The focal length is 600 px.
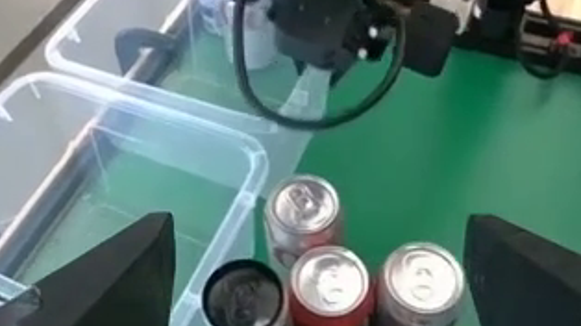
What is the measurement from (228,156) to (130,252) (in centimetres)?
41.5

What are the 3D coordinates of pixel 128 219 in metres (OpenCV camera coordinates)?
(-0.166, 0.057, 0.612)

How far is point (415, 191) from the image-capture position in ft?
2.04

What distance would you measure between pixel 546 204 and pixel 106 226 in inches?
17.40

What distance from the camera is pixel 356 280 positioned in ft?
1.42

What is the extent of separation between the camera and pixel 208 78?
72.2 centimetres

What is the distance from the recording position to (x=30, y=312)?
0.222 feet

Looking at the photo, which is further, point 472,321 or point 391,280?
point 472,321

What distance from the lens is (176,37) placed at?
2.327 feet

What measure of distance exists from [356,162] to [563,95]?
0.836ft

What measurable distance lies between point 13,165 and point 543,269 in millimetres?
531

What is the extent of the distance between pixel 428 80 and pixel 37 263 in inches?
18.59

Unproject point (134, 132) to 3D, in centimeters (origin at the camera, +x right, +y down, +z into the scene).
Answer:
(-14.1, -2.8, 53.4)

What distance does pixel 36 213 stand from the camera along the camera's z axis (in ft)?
1.90

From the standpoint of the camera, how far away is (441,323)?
0.42 m

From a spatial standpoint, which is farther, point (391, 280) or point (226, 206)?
point (226, 206)

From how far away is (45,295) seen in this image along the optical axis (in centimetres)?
7.2

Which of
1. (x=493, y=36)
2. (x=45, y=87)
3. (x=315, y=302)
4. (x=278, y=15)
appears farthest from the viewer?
(x=493, y=36)

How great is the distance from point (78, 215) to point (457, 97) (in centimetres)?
43.8

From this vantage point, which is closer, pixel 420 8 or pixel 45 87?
pixel 420 8

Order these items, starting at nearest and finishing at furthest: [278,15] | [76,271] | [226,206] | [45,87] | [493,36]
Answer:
[76,271] < [278,15] < [45,87] < [226,206] < [493,36]

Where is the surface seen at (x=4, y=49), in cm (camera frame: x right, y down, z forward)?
(-100.0, -39.7, 203.4)

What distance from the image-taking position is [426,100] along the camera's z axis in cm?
69.3
